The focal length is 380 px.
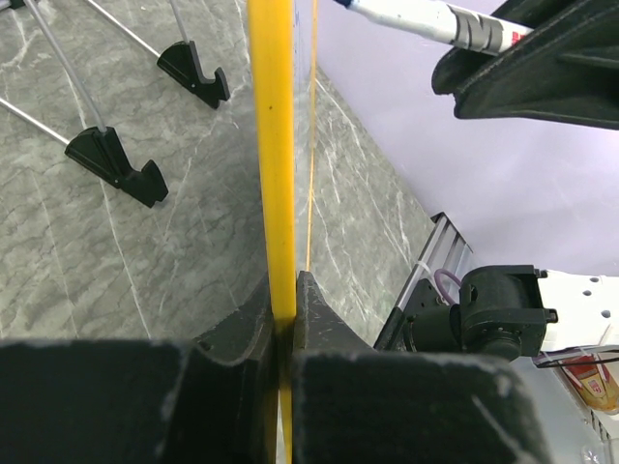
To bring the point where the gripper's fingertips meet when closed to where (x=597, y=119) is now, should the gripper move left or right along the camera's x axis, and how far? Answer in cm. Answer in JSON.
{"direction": "right", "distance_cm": 11.8}

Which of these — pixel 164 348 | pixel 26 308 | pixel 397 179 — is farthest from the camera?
pixel 397 179

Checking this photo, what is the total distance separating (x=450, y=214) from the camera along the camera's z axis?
2.182 ft

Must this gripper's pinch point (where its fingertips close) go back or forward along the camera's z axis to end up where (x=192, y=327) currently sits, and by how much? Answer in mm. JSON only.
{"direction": "forward", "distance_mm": 134}

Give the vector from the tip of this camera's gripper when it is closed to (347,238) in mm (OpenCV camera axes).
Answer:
(53, -13, 308)

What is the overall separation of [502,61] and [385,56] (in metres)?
0.517

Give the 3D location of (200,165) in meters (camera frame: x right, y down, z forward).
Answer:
(-0.101, -0.065, 0.355)

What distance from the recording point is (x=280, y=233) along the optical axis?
8.0 cm

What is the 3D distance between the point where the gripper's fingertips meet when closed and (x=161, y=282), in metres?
0.169

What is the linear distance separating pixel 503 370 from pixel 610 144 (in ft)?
2.068

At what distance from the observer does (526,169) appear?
57.3 cm

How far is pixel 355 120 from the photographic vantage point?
1.983 ft

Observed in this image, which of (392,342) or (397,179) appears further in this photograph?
(397,179)

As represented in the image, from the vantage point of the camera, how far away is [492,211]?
62.8cm

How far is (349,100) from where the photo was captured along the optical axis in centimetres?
62.4

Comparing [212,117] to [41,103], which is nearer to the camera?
[41,103]

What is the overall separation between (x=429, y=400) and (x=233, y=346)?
50 millimetres

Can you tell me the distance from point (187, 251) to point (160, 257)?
0.93 inches

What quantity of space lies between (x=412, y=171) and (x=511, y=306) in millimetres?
358

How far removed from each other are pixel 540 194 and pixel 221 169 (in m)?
0.493

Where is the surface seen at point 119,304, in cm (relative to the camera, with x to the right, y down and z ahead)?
(-12.8, 4.8, 25.5)

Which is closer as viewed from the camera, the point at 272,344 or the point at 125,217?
the point at 272,344

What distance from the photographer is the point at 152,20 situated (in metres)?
0.394

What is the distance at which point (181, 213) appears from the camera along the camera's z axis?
0.319 m

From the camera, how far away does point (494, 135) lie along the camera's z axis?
0.570 m

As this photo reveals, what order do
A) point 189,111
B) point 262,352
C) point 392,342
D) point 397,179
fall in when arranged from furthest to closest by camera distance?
point 397,179 → point 392,342 → point 189,111 → point 262,352

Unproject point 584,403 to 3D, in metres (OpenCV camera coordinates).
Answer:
(0.539, 0.330, 0.730)
